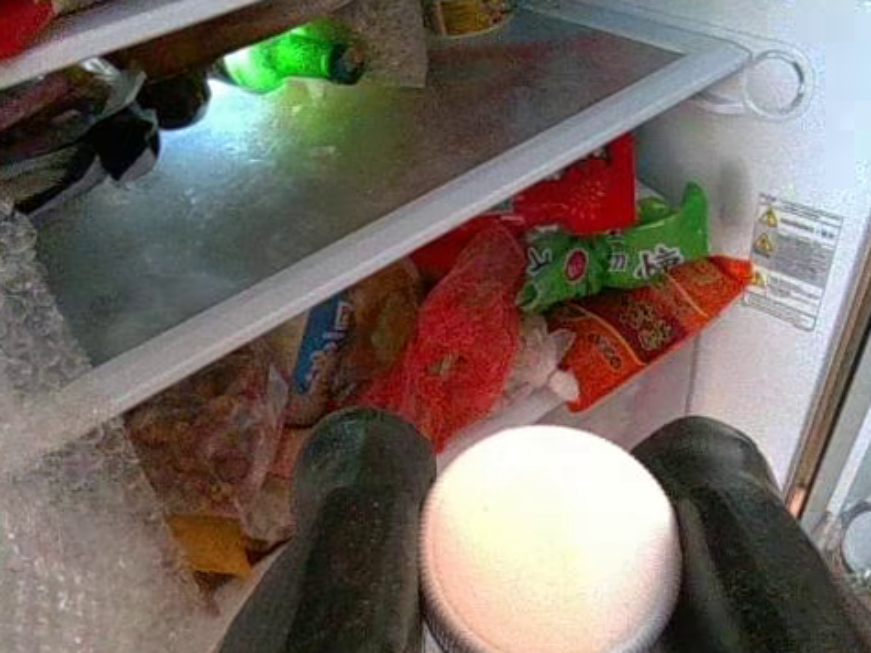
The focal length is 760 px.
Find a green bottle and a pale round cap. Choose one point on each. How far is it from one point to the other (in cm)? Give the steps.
Green bottle: pixel (259, 66), depth ≈ 60.8 cm
Pale round cap: pixel (549, 538), depth ≈ 7.7 cm
Difference in the image plane ≈ 35.4 cm
Depth difference = 60.8 − 7.7 = 53.1 cm
Total distance = √(difference in the image plane² + depth difference²) = √(35.4² + 53.1²) = 63.8 cm
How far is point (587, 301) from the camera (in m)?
0.654
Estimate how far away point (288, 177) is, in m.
0.522
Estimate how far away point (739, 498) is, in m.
0.078
